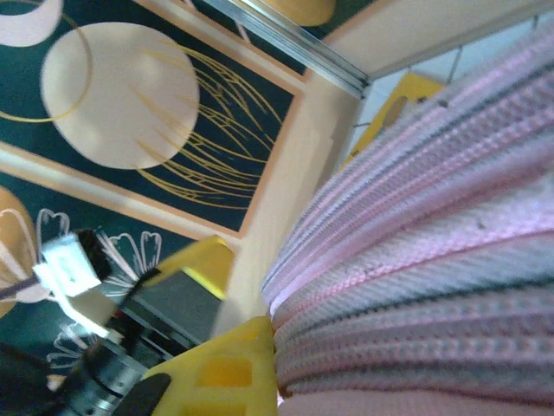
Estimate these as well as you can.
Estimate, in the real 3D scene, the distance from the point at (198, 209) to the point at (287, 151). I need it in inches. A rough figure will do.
9in

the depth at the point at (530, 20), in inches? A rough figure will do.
16in

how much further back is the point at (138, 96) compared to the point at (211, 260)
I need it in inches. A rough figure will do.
14in

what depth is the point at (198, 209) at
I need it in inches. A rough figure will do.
26in

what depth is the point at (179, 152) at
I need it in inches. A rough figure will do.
25in

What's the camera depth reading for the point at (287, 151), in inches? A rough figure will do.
28in

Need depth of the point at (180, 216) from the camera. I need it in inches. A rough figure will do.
26in

